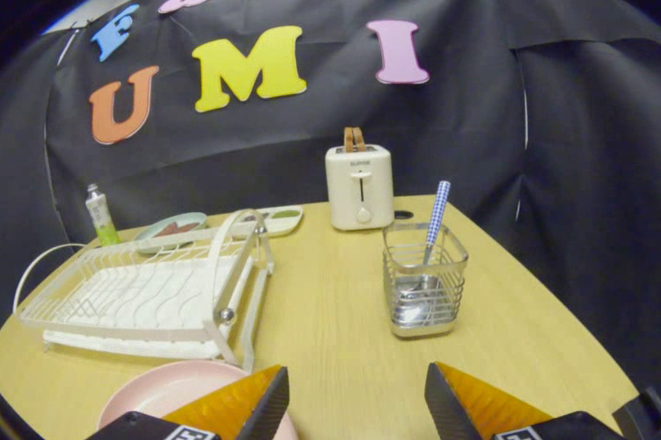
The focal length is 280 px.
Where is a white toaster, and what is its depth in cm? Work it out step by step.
Pixel: (358, 168)
Edge pixels: (327, 183), (391, 178)
Size in pixels = √((391 − 327)² + (183 − 178)²) = 64 px
True size ≈ 11.8 cm
Distance from the camera = focal length × true size ÷ size in pixels = 280 × 11.8 ÷ 64 = 51.6 cm
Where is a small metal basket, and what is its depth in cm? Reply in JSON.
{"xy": [421, 276], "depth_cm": 26.5}
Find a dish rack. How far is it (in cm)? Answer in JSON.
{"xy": [143, 298], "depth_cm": 34.9}
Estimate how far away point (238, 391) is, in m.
0.11
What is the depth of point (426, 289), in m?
0.26
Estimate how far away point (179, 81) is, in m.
0.56
